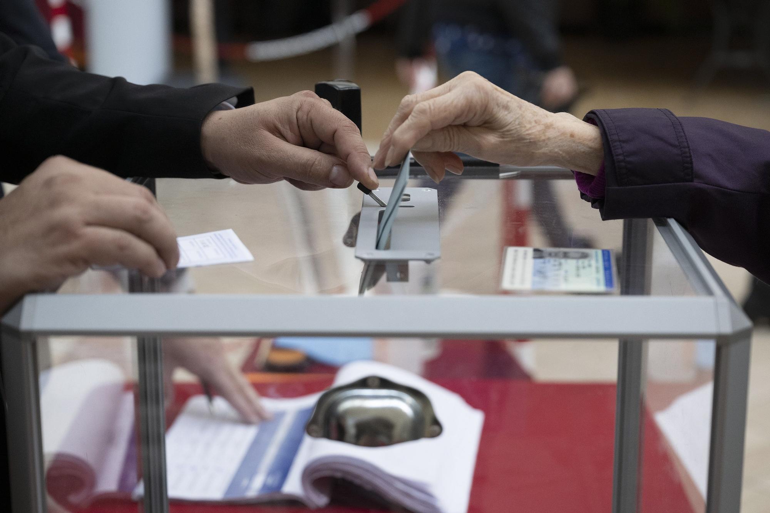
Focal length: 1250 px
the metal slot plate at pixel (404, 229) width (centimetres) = 7.8
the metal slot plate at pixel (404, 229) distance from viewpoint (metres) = 1.137
